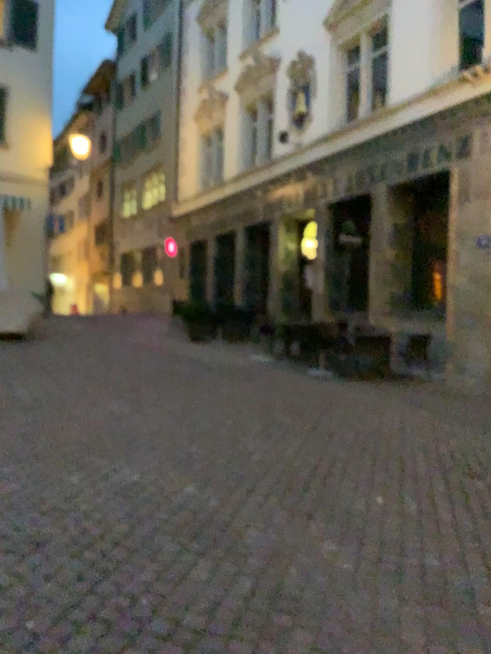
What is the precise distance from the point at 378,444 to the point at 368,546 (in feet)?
6.75

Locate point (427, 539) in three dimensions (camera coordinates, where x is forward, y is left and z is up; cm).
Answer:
(311, -103, -123)

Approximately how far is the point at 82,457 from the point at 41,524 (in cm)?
103

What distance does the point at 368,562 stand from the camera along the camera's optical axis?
2.79 m

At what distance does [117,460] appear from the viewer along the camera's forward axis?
3.93 meters

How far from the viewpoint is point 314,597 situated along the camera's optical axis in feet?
7.98

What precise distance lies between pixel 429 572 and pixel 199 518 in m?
1.24

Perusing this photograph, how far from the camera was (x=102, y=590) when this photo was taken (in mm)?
2348

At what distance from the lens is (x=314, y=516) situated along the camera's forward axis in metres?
3.31

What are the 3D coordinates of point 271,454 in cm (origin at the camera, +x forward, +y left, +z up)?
(440, -21, -107)

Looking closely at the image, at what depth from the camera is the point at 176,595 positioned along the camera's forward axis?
2.36 meters

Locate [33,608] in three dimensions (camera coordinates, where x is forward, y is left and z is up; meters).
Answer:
(2.18, 0.83, -1.14)

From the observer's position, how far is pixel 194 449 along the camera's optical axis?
14.2 ft

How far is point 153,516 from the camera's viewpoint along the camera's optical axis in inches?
122

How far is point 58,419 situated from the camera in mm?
4750
